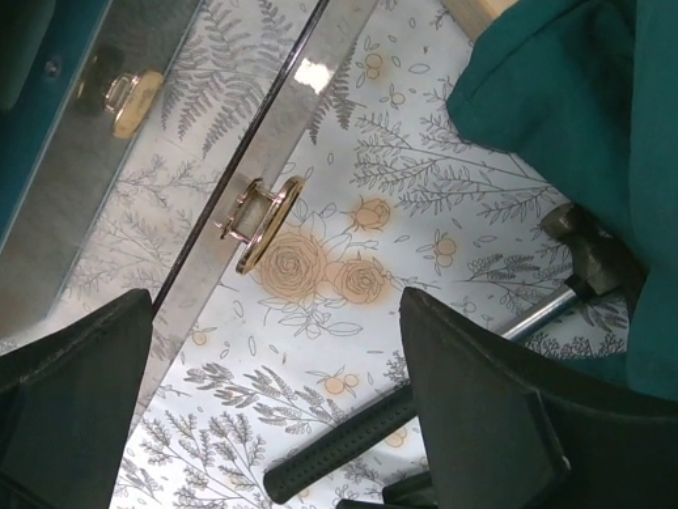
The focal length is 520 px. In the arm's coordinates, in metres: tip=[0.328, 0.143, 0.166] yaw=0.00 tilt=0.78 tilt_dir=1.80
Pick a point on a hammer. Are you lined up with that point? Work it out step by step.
Hammer: pixel (604, 267)
Spot straight below the gripper: (338, 237)
Gap right in the image ~ 0.134 m
Gap up in the image ~ -0.010 m
Image right, in the arm's axes = (cos(yaw), sin(yaw)) = (cos(0.00), sin(0.00)) = (1.000, 0.000)
Image up, in the arm's axes = (-sin(yaw), cos(yaw)) = (0.000, 1.000)
Move = gap right * image right + gap up * image up = 0.134 * (1.000, 0.000) + (-0.010) * (0.000, 1.000) = (0.134, -0.010) m
Goal = tip + move = (0.328, 0.143) + (0.134, -0.010) = (0.462, 0.133) m
Length of the move = sqrt(0.134**2 + (-0.010)**2) = 0.134 m
Lined up (within 0.02 m)? 0.134 >= 0.02, so no
